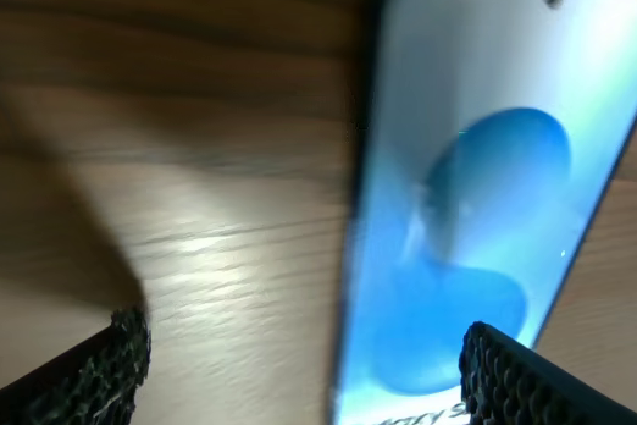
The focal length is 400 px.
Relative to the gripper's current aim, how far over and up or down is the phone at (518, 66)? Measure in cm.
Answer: 4.9 centimetres right and 6.1 centimetres up
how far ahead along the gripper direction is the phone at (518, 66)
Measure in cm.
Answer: 2.4 centimetres
